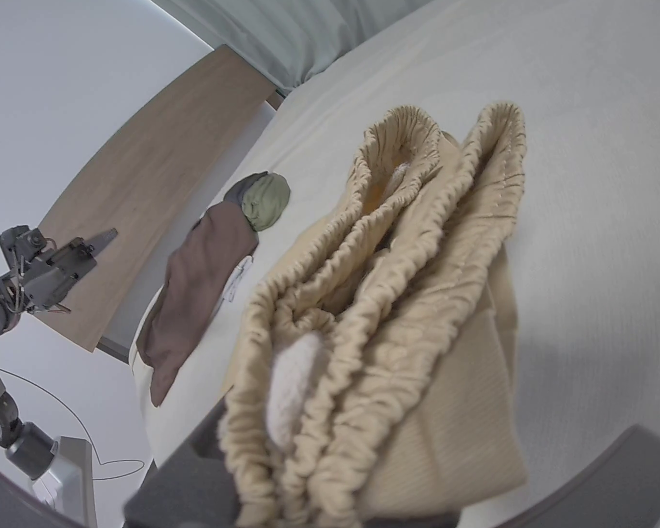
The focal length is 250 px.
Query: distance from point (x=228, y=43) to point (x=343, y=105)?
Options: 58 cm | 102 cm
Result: 102 cm
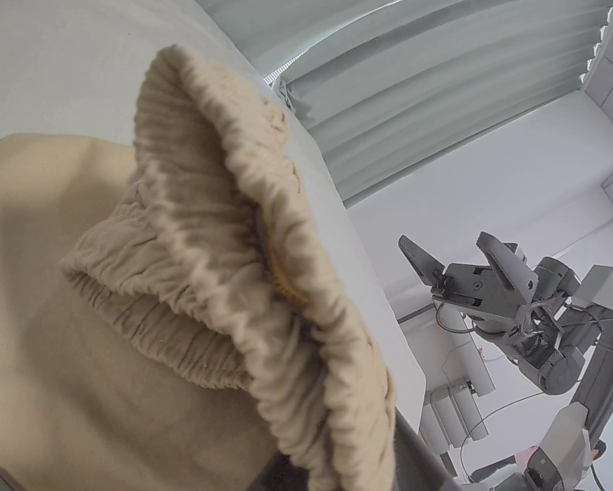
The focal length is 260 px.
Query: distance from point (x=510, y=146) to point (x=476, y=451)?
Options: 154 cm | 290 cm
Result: 290 cm
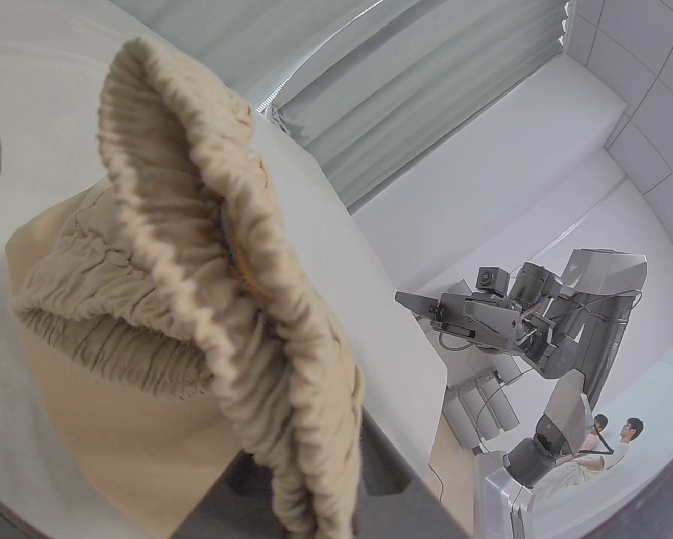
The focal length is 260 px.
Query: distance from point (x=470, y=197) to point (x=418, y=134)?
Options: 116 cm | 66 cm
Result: 66 cm
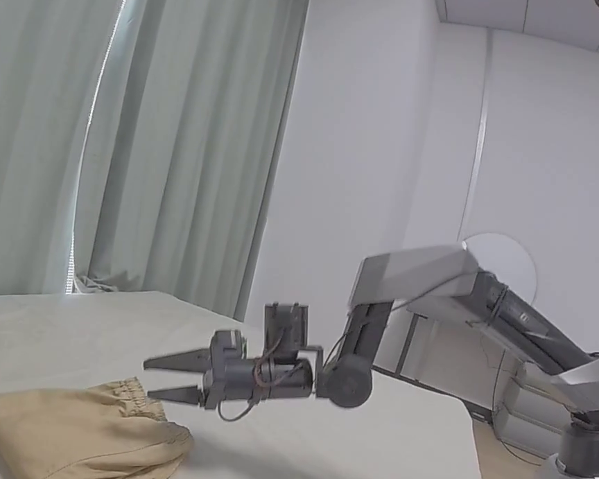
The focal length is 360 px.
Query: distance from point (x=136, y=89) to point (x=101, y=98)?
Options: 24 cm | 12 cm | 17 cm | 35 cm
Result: 17 cm
